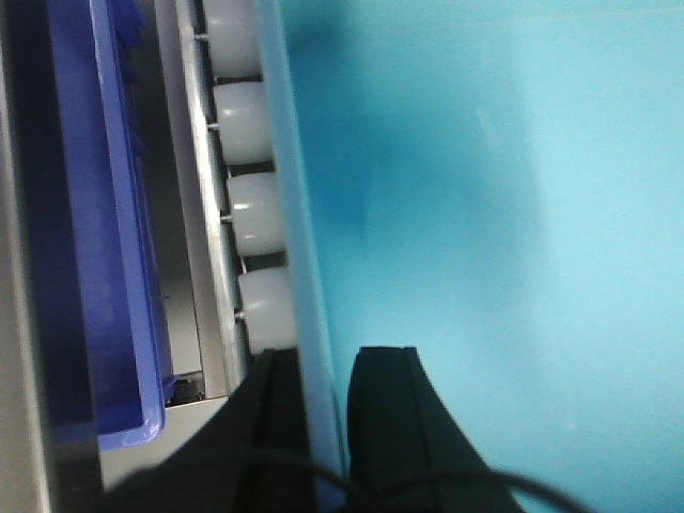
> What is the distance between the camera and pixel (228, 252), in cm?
21.4 centimetres
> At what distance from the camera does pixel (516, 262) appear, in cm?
20.1 centimetres
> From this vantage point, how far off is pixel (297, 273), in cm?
10.6 centimetres
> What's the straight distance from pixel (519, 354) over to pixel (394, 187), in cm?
7.9 centimetres
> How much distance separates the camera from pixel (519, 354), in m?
0.199 metres
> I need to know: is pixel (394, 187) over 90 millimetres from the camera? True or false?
True
